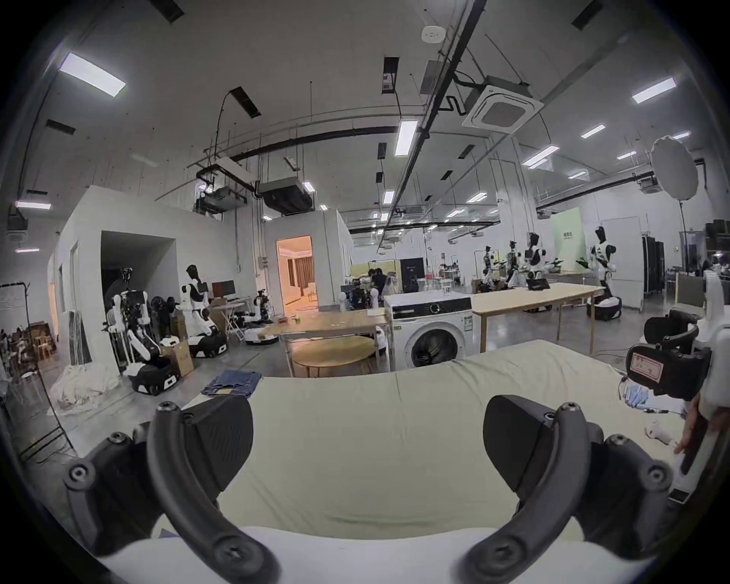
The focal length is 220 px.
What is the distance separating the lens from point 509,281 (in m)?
4.672

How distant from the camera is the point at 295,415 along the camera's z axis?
0.714 m

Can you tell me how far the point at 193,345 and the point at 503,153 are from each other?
30.406 ft

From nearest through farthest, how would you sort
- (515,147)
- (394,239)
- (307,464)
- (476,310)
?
(307,464), (476,310), (515,147), (394,239)

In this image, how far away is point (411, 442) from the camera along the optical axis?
1.749 ft

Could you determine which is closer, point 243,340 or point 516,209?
point 243,340

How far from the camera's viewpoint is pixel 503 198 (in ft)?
18.128

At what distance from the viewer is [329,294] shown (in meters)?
6.381

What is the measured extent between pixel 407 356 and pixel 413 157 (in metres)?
4.669

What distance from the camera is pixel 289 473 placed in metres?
0.424

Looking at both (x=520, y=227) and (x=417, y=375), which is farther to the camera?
(x=520, y=227)

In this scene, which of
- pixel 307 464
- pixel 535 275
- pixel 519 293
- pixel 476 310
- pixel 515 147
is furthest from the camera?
pixel 515 147

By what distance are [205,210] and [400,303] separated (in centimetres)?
597.5

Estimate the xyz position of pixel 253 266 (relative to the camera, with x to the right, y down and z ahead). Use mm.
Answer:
(-3125, -735, 5528)

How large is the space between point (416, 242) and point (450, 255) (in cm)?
144.6

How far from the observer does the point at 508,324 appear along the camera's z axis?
3.264 metres

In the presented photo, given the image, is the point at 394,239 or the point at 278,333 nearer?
the point at 278,333

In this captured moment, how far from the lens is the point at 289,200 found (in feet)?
16.791

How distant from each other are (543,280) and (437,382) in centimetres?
200.4

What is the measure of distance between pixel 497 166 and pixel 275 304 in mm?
8315

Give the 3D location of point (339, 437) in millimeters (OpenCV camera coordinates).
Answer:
(-82, 461, 588)

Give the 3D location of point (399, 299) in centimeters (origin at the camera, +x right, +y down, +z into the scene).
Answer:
(25.8, 5.6, 165.2)

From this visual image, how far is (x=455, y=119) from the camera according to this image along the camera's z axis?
14.745 ft
